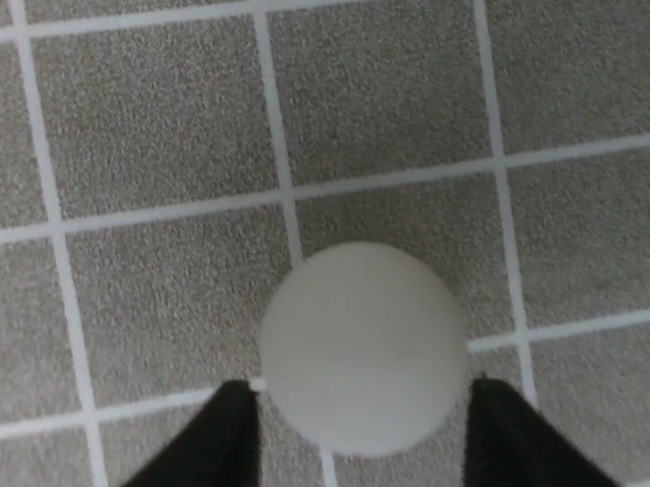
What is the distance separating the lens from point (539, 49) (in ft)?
0.58

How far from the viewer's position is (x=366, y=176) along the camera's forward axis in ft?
0.57

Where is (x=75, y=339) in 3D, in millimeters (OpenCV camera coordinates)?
(-52, 20, 170)

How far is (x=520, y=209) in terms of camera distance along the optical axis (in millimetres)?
180

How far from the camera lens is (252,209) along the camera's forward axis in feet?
0.57

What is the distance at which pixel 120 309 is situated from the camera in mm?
170

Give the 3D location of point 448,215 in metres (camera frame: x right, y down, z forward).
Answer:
(0.027, -0.006, 0.178)

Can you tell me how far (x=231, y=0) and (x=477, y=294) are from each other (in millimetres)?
83

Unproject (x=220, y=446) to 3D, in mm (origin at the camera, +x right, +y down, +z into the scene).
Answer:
(-12, 23, 93)

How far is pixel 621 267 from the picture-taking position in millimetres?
183

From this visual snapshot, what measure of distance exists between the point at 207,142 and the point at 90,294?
0.04 m

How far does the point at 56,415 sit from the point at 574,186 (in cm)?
12.3

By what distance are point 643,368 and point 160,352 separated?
109mm

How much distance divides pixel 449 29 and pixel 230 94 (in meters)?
0.05

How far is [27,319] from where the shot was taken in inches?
6.62

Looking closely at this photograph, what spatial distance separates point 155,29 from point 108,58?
0.01 metres

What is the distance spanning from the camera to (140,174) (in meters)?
0.17

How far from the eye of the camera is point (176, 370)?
6.79 inches
